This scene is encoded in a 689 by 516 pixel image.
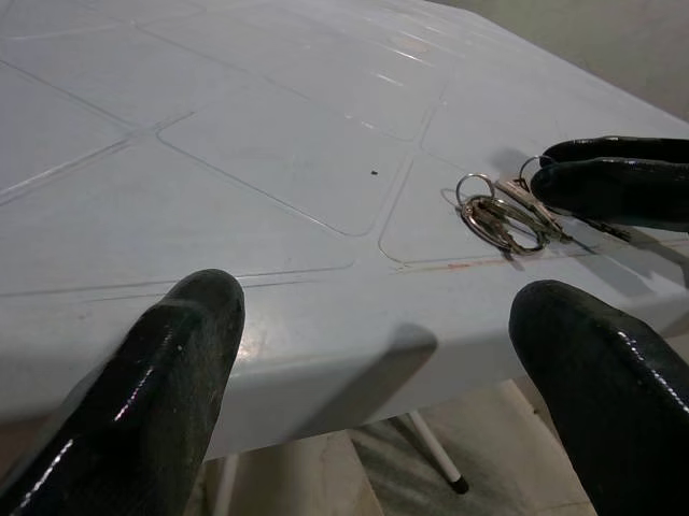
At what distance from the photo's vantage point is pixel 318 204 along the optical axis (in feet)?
0.59

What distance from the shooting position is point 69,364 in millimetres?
97

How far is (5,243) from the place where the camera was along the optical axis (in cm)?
12.0

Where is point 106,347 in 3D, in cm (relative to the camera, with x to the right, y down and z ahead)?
(-5.8, 2.2, 10.3)

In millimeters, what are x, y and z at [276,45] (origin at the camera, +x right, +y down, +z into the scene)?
(-58, -168, 349)

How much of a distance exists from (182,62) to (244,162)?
122 millimetres

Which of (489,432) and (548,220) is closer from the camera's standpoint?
(548,220)

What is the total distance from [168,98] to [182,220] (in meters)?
0.11

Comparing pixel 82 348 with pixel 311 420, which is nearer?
pixel 82 348

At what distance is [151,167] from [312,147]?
3.14 inches

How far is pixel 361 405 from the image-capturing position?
5.59 inches

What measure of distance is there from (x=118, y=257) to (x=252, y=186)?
6.5 cm

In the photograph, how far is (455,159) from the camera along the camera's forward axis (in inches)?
9.90

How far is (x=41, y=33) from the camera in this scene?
244 mm

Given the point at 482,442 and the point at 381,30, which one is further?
the point at 482,442

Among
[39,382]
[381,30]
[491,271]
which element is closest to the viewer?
[39,382]

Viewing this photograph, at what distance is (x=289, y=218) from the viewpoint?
167 mm

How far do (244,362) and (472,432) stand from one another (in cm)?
93.3

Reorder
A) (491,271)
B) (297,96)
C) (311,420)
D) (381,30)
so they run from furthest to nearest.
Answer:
1. (381,30)
2. (297,96)
3. (491,271)
4. (311,420)

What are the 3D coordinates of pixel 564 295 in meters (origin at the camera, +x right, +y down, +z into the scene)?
(0.043, 0.008, 0.087)

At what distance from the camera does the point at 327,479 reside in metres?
0.80

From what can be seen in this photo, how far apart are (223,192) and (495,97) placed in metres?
0.30

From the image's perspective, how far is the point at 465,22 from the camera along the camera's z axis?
2.523ft
